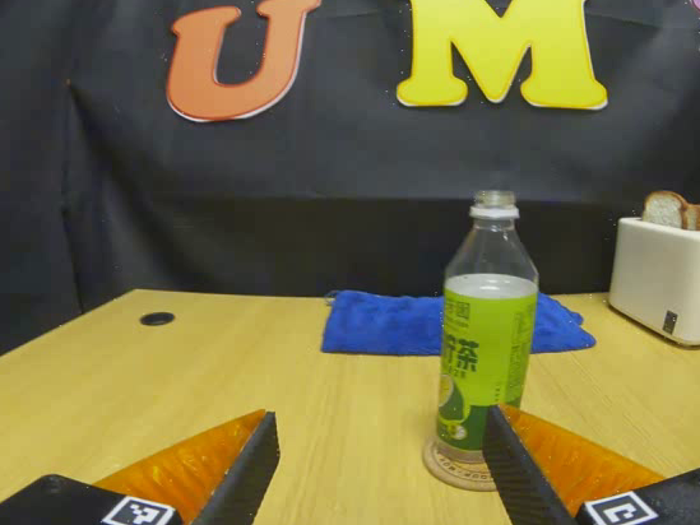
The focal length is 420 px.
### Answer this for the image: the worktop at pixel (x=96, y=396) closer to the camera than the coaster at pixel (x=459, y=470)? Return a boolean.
false

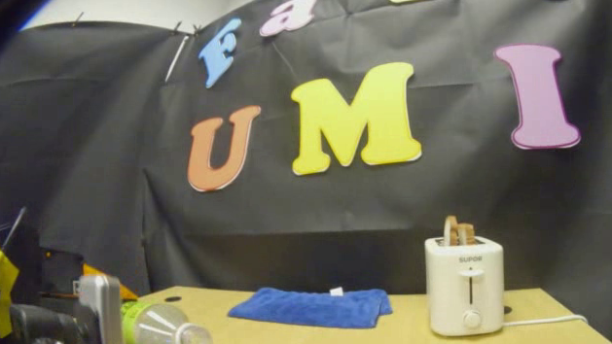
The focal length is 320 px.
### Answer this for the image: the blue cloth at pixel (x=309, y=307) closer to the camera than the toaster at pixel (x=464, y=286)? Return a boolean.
false

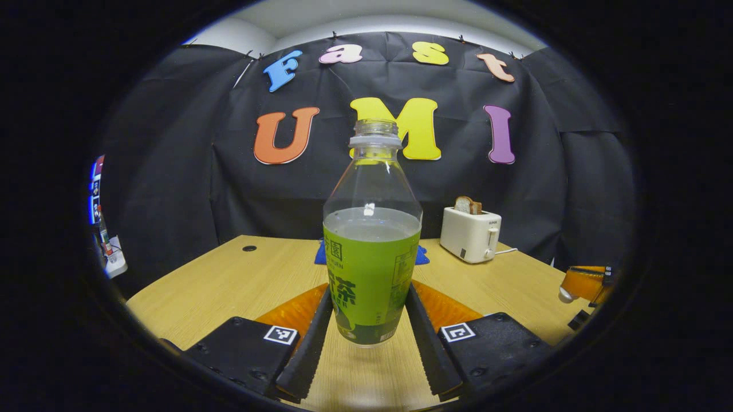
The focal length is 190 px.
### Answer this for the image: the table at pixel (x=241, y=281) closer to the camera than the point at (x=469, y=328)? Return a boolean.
false

